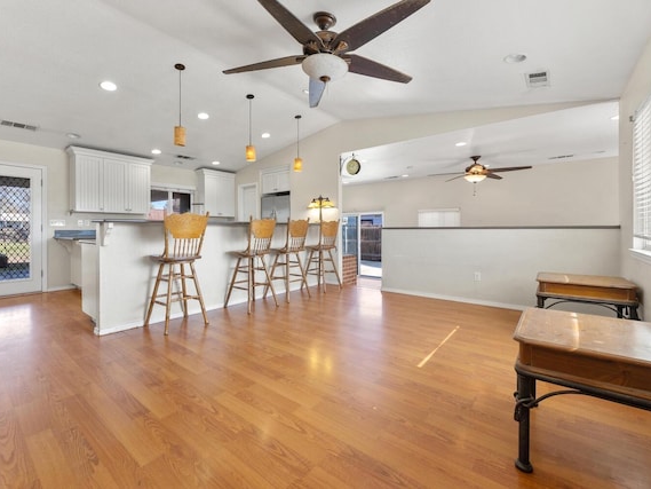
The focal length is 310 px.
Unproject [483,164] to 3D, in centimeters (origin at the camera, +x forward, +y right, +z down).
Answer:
(666, 338, -172)

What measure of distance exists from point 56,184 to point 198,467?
578 cm

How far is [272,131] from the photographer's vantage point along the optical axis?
543cm

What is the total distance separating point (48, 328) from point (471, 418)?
3.79m

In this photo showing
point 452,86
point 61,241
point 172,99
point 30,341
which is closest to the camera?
point 30,341

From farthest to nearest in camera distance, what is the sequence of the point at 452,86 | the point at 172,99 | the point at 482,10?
the point at 172,99
the point at 452,86
the point at 482,10

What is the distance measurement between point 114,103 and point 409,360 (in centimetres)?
470

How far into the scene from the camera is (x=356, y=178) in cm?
791

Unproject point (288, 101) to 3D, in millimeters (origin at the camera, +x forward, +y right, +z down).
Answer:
(4583, -559, -2155)

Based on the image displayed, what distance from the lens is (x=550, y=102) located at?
11.7ft

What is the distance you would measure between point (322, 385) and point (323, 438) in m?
0.47

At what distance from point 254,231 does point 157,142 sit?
3.13 metres

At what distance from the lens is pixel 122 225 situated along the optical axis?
2894 millimetres

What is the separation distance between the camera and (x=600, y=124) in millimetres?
4165

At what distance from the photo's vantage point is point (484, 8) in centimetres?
216

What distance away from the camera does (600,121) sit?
4068 millimetres

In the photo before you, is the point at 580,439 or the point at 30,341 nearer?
the point at 580,439

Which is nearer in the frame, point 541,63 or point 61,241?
point 541,63

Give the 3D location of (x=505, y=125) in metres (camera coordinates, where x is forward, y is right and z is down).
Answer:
(4.06, 2.34, -1.56)

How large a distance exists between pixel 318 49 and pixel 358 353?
90.1 inches

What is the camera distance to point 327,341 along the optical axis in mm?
2623

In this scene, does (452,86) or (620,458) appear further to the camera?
(452,86)

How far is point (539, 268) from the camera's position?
375 cm
